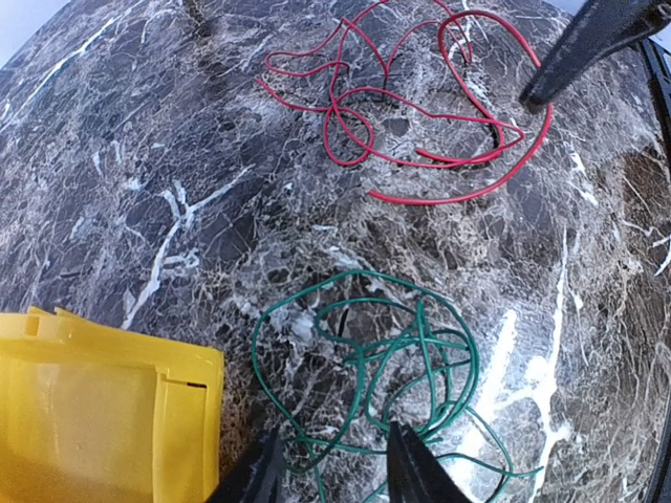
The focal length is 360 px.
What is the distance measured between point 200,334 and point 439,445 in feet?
0.422

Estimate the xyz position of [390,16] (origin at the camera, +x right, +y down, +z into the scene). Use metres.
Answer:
(0.054, -0.202, 0.259)

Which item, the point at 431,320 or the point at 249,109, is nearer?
the point at 431,320

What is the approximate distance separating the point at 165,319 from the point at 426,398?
0.136 meters

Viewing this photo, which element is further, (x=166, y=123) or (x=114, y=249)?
(x=166, y=123)

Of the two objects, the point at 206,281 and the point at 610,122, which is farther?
the point at 610,122

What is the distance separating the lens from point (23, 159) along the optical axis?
0.694 feet

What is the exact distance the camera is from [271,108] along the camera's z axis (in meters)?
0.218

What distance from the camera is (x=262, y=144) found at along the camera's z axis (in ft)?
0.682

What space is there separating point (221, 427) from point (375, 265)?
0.110 meters

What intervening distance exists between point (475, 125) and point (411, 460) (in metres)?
0.211

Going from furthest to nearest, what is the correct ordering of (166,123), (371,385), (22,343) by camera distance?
(166,123), (371,385), (22,343)

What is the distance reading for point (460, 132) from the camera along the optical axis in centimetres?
21.2

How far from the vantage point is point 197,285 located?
177mm

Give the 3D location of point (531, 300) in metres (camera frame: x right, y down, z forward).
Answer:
(0.111, 0.026, 0.174)

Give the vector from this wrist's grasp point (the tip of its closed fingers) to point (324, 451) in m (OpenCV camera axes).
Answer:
(-0.004, 0.037, 0.056)

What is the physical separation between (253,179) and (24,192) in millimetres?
184

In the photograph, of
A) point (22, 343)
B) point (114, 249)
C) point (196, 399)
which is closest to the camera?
point (22, 343)

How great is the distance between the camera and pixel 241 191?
0.196 m

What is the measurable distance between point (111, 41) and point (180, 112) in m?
0.154

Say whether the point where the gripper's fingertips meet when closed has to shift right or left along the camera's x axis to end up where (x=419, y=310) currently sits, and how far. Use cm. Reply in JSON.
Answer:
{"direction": "right", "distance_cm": 4.1}

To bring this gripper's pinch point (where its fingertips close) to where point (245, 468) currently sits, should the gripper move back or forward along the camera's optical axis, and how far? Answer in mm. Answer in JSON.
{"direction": "back", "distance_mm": 22}

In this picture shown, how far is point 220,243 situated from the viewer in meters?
0.185

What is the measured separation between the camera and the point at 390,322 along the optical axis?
171 mm

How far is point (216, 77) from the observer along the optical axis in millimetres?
231

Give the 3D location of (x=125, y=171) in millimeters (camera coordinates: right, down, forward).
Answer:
(-130, -53, 203)

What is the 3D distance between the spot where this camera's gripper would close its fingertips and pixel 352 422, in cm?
6.7
